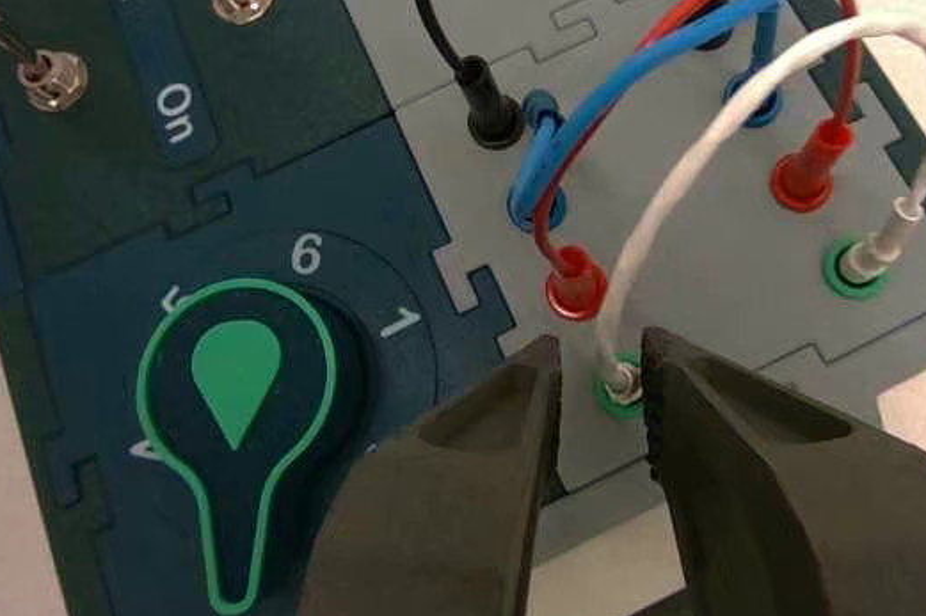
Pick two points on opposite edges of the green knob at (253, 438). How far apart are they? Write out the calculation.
Actual span ~ 3.4 cm
Opposite edges: (172, 470), (331, 408)
Apparent span = sqrt((331 - 172)**2 + (470 - 408)**2) = 171 px
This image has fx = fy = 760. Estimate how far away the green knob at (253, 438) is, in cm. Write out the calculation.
Distance = focal length * actual span / apparent span = 760 * 3.4 / 171 = 15.1 cm
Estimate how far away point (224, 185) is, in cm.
18.4
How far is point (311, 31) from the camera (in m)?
0.19
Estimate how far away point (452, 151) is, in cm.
18.1
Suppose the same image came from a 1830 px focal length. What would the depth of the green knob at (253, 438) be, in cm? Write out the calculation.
Distance = focal length * actual span / apparent span = 1830 * 3.4 / 171 = 36.4 cm
